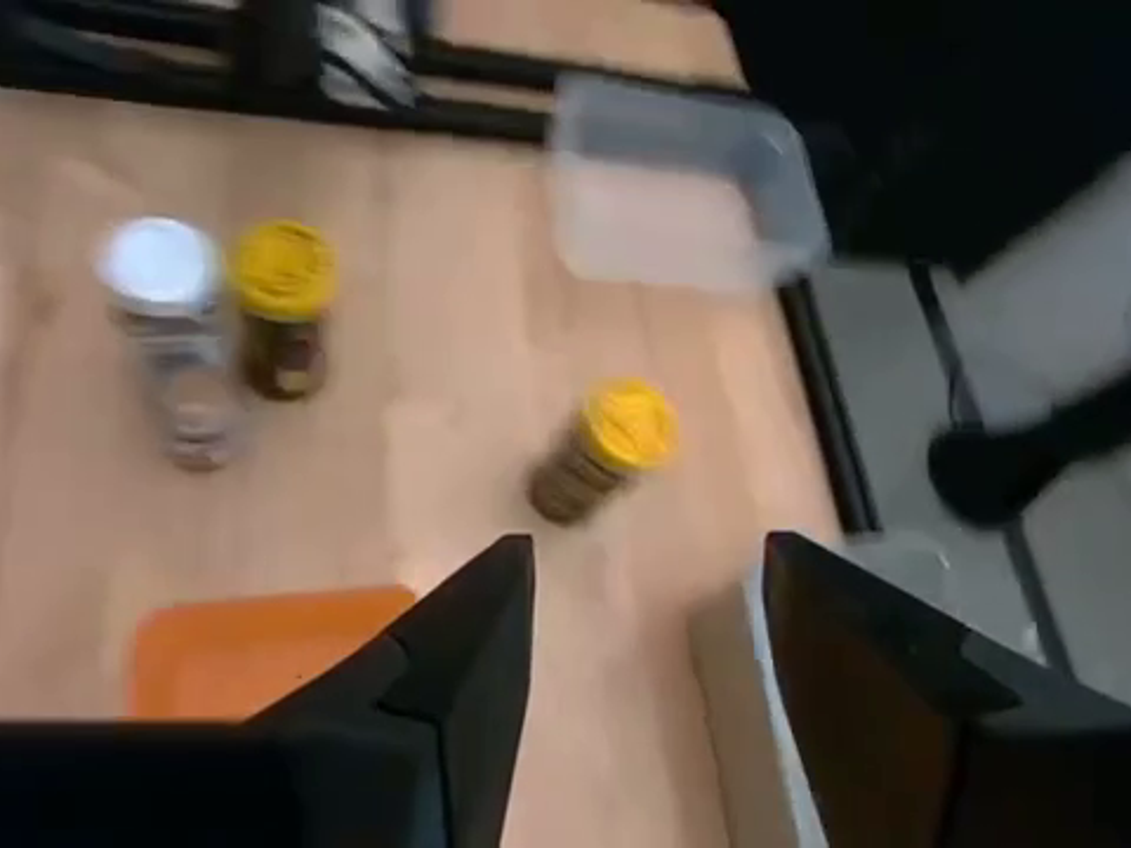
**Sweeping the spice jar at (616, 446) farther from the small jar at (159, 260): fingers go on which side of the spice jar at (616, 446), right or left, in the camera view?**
left

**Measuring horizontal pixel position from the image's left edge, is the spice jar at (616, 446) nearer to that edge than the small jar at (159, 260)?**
no

